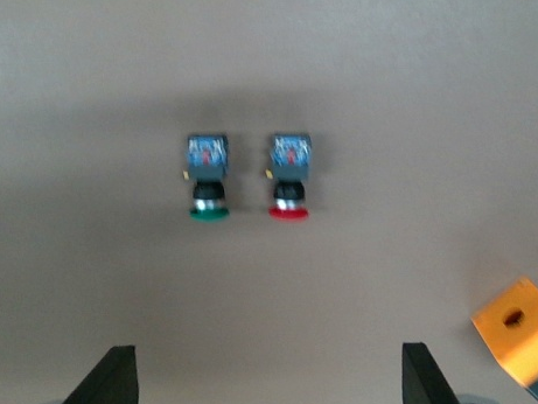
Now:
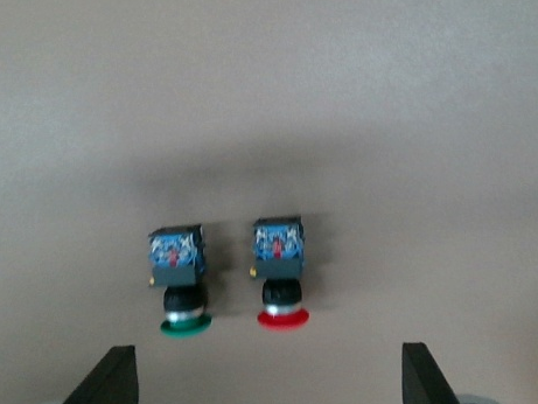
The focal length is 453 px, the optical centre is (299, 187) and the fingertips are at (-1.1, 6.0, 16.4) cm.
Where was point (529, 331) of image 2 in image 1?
[471, 237]
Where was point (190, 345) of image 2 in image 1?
[212, 229]
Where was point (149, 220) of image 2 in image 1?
[184, 127]
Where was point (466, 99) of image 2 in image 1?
[450, 53]
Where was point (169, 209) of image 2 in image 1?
[201, 120]
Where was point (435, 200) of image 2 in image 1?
[416, 131]
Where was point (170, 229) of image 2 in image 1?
[203, 135]
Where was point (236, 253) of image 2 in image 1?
[253, 159]
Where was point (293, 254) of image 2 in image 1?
[303, 161]
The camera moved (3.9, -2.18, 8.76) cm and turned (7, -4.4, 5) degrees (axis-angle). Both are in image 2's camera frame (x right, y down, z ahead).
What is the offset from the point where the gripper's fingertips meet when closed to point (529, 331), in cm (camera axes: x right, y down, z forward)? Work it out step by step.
Match in image 1: (471, 237)
Lens distortion: small
Corrected for the turn = (471, 237) rotated by (-7, 4.4, -5) degrees = (522, 279)
Shift in y = 279 − 331 = -52 px
Pixels from centre = 279 − 187 = 92 px
Depth = (focal length × move down − pixels from centre × move ahead) ÷ shift = (453 × (-2.18) − 92 × 8.76) ÷ (-52) = (-987.54 − 805.92) ÷ (-52) = -1793.46 ÷ (-52) = 34.5 cm
Right of the camera ≈ 17.8 cm
Down from the camera ≈ 11.0 cm
Offset = (right, down, depth) − fingertips = (17.8, 11.0, 34.5) − (-1.1, 6.0, 16.4) = (18.9, 5.0, 18.1) cm
Is that point where the fingertips would close? no
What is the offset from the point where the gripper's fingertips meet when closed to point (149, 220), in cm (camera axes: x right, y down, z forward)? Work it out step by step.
Match in image 1: (184, 127)
Lens distortion: small
Corrected for the turn = (184, 127) rotated by (-7, 4.4, -5) degrees = (219, 192)
Shift in x = 219 − 149 = 70 px
Pixels from centre = 219 − 299 = -80 px
Depth = (focal length × move right − pixels from centre × move ahead) ÷ shift = (453 × 3.9 − (-80) × 8.76) ÷ 70 = (1766.7 − (-700.8)) ÷ 70 = 2467.5 ÷ 70 = 35.2 cm
Right of the camera = (x − centre x) × depth ÷ focal length = (149 − 299) × 35.2 ÷ 453 = -11.7 cm
Down from the camera = (y − centre y) × depth ÷ focal length = (220 − 187) × 35.2 ÷ 453 = 2.6 cm
Offset = (right, down, depth) − fingertips = (-11.7, 2.6, 35.2) − (-1.1, 6.0, 16.4) = (-10.6, -3.4, 18.8) cm
Is that point where the fingertips would close? no
